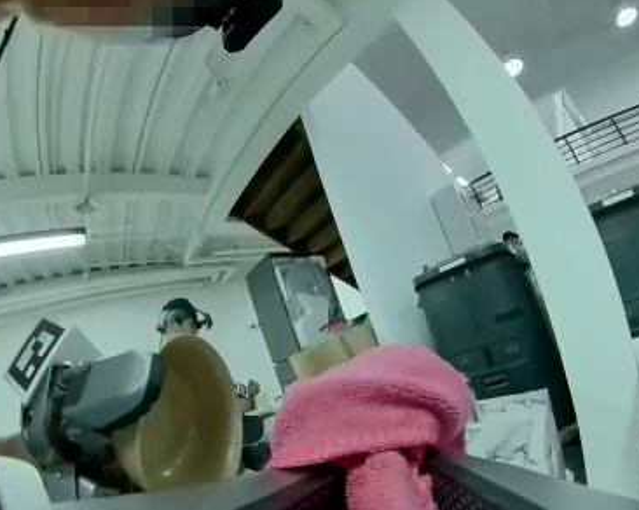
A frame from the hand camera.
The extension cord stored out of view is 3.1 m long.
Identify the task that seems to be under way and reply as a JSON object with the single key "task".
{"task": "handling a pink cloth and a tan bowl with robotic grippers"}
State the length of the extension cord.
The extension cord is 3.1 m long.
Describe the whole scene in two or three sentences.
A tilted, low view looks up into a large white-walled indoor space with a ribbed ceiling, lights and the underside of a wooden staircase. In the foreground are a fuzzy pink cloth and a tan bowl next to a grey gripper-like device with a black-and-white square marker nearby. Further back are a person wearing a dark cap, large dark storage cases and a balcony with a railing.
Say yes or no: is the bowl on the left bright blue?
No, it is tan.
Depth to the cloth near [377, 456], please. I need it in cm. Return JSON.
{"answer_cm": 7}
